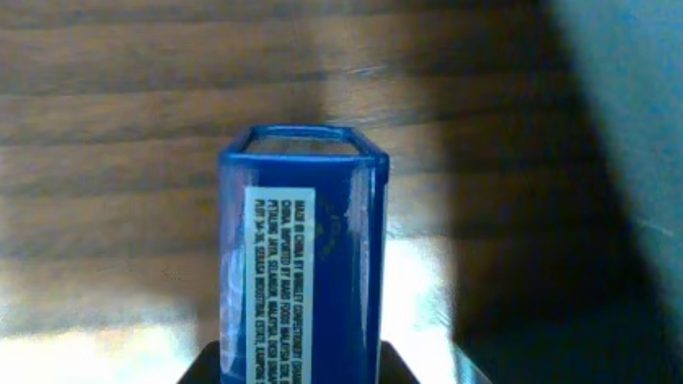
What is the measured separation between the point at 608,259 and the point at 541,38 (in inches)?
2.15

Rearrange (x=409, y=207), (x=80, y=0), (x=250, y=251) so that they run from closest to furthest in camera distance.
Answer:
(x=250, y=251) → (x=80, y=0) → (x=409, y=207)

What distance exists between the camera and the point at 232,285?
2.66 inches

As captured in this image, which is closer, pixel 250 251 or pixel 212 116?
pixel 250 251

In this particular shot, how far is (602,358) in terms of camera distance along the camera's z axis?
4.45 inches

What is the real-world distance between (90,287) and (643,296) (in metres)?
0.127

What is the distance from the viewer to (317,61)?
10.5 cm

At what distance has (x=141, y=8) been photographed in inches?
3.76

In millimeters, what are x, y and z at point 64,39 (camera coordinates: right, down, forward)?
(-52, -28, 94)

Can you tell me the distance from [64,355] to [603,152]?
4.93 inches

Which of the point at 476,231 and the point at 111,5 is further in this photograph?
the point at 476,231

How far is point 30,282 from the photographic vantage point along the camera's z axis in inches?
4.01

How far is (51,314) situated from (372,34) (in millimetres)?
87

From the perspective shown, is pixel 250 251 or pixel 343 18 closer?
pixel 250 251

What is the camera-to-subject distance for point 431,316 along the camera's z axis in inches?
4.83

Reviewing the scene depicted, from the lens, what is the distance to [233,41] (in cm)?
10.0

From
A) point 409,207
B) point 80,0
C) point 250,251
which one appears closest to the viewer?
point 250,251

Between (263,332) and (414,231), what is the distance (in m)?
0.056

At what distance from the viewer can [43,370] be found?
106mm

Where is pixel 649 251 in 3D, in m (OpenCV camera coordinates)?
(0.071, 0.014, 0.130)

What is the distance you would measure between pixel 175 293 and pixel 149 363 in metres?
0.017

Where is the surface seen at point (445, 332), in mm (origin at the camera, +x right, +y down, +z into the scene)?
(24, 32, 125)

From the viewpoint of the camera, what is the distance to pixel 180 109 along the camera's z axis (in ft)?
0.331
